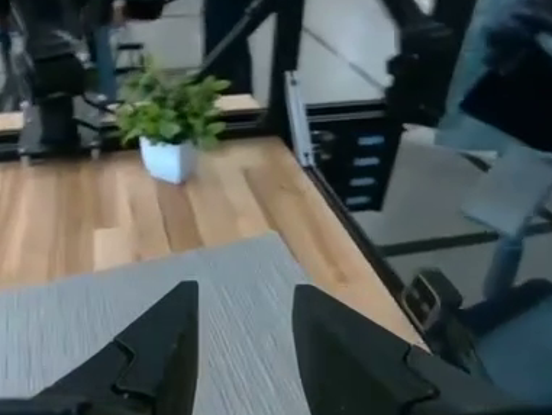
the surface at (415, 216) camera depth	79in
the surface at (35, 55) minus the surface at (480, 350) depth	6in
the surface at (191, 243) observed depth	22in
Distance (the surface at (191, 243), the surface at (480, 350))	13in
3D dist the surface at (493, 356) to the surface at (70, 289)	17in
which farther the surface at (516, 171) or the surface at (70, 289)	the surface at (516, 171)
